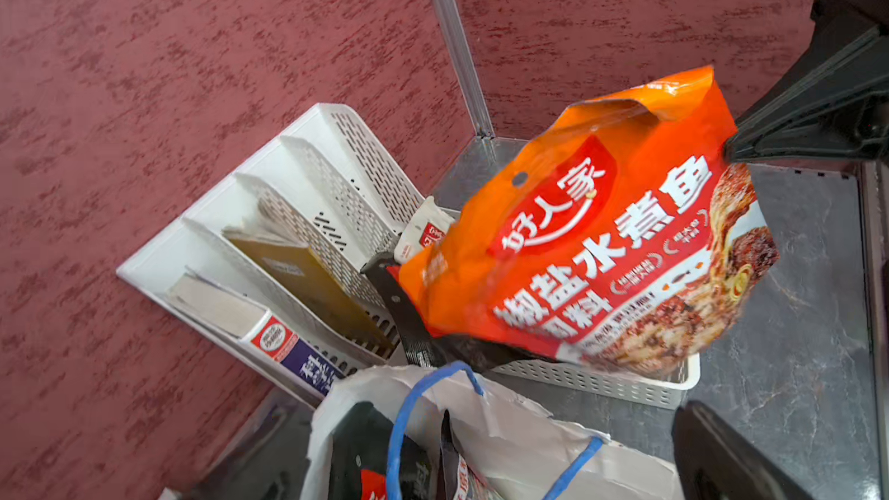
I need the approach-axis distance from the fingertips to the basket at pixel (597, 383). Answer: 23.8 cm
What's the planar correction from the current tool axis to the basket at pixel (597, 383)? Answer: 12.2 cm to the right, 27.5 cm down
